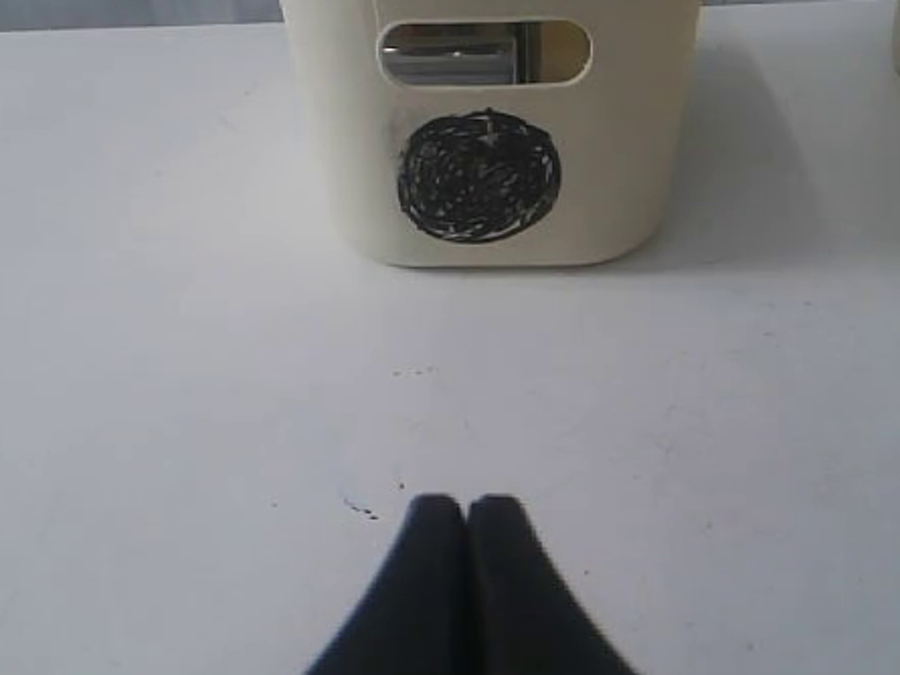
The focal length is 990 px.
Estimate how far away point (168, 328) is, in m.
0.418
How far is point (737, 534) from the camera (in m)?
0.315
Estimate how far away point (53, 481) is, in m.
0.345
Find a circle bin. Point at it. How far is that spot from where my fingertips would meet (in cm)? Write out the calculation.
Where the fingertips would meet: at (465, 568), depth ≈ 12.0 cm
Circle bin: at (543, 170), depth ≈ 40.4 cm
Ahead = object depth - fingertip depth = 40.4 - 12.0 = 28.4 cm
Right of the fingertips ≈ 3.5 cm
Down from the fingertips ≈ -8.6 cm
Distance = sqrt(ahead^2 + right^2 + down^2) = sqrt(28.4^2 + 3.5^2 + (-8.6)^2) = 29.9 cm
